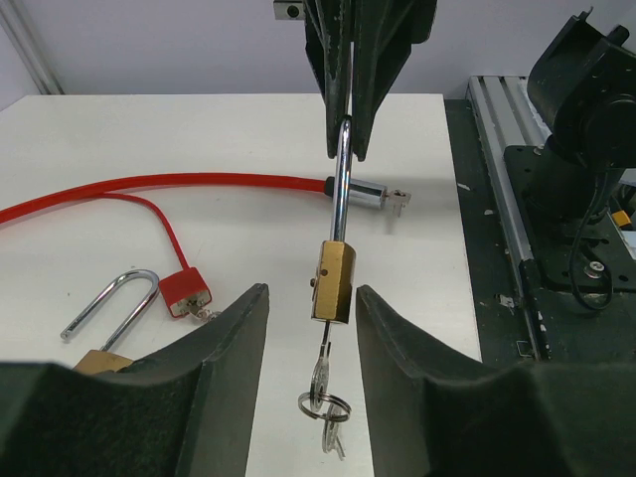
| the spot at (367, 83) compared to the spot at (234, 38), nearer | the spot at (367, 83) |
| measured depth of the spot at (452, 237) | 347 millimetres |
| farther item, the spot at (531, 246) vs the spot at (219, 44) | the spot at (219, 44) |
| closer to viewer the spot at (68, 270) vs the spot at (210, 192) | the spot at (68, 270) |
